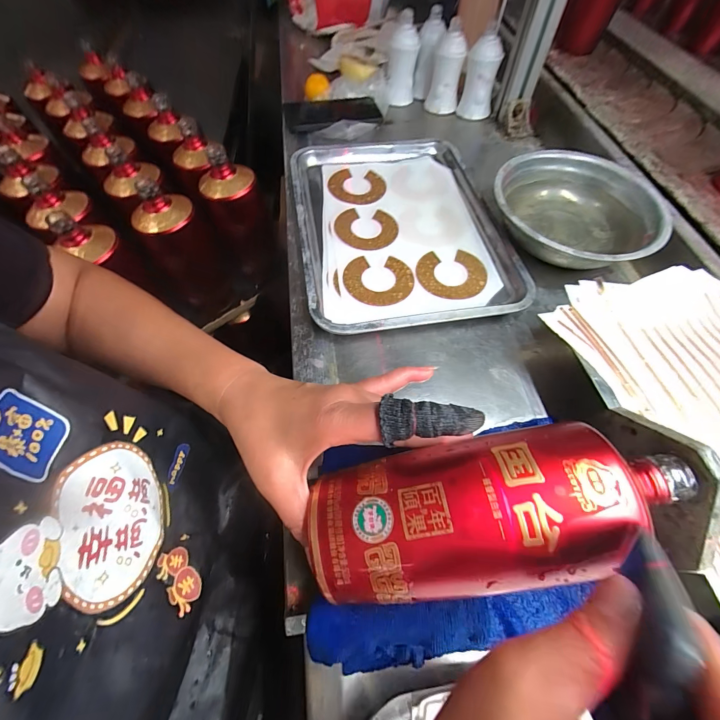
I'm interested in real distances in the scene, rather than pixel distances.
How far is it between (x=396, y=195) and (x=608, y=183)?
0.926ft

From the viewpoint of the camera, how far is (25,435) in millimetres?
161

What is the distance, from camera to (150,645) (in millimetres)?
187

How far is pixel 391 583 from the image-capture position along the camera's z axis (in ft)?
0.56

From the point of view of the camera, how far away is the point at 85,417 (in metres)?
0.19

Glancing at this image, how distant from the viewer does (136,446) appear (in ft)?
0.72

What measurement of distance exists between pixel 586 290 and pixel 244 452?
33.7 centimetres

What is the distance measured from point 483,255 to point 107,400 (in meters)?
0.41

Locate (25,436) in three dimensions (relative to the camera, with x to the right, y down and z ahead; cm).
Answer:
(-16.2, 3.7, 16.2)

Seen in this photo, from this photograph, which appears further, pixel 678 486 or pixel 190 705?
pixel 190 705

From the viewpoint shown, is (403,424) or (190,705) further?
(190,705)

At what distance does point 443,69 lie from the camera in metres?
0.57

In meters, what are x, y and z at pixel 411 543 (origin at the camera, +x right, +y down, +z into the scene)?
(0.026, 0.094, 0.170)

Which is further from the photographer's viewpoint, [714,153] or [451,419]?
[714,153]

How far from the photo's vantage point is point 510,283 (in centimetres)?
39.8

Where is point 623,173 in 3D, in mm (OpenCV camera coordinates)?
(350, -248, 444)

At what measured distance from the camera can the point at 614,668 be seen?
11.5 cm

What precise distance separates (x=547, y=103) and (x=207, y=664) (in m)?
0.82

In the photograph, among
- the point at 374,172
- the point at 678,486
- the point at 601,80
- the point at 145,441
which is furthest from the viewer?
the point at 601,80

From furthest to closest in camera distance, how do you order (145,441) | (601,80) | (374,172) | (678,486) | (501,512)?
(601,80), (374,172), (145,441), (678,486), (501,512)

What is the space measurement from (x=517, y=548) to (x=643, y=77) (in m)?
0.91

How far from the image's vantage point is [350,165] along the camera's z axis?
0.52 metres

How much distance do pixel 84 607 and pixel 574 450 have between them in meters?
0.26
